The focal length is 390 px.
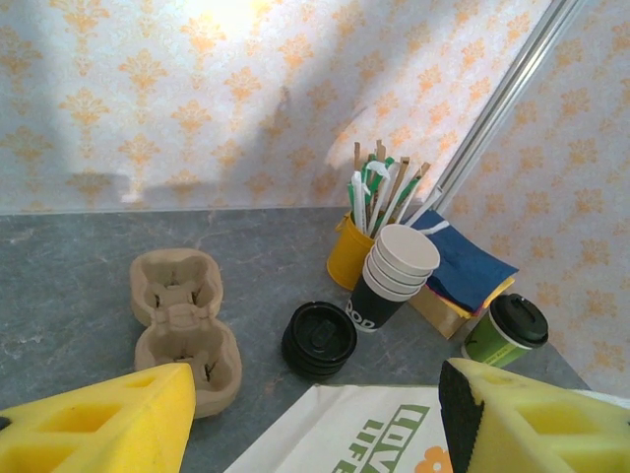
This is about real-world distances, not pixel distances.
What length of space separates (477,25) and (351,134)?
0.293m

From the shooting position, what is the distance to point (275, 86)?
616 millimetres

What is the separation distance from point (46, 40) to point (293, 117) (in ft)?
1.175

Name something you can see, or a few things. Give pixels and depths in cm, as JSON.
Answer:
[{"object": "black lid", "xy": [518, 319], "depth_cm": 54.9}]

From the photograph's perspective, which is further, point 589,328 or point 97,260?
point 589,328

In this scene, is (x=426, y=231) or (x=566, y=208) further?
(x=566, y=208)

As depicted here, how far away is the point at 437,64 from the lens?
28.26 inches

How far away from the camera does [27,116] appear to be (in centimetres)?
50.1

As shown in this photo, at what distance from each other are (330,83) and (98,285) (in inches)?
18.65

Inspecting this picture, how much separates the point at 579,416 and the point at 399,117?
2.512 ft

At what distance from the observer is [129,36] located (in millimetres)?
487

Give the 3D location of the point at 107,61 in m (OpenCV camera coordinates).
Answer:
(-0.262, -0.227, 0.496)

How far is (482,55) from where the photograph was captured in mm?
747

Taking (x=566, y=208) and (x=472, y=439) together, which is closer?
(x=472, y=439)

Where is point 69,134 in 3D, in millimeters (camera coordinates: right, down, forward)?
(-337, -144, 537)

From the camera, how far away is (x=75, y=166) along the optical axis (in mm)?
571

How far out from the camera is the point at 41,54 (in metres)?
0.463

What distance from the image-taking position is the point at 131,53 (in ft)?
1.644
